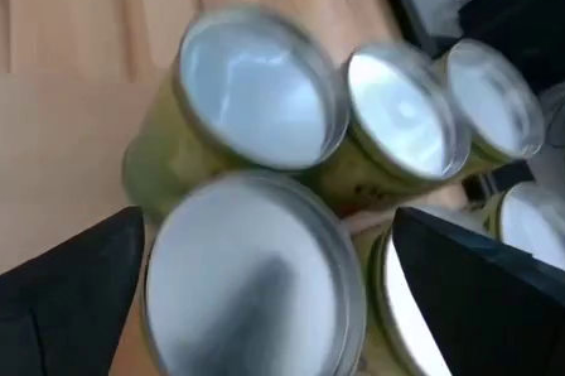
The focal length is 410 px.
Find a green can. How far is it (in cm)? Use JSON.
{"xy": [400, 154], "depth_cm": 16.2}
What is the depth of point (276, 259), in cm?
12.0
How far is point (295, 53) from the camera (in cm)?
16.3
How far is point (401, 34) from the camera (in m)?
0.45
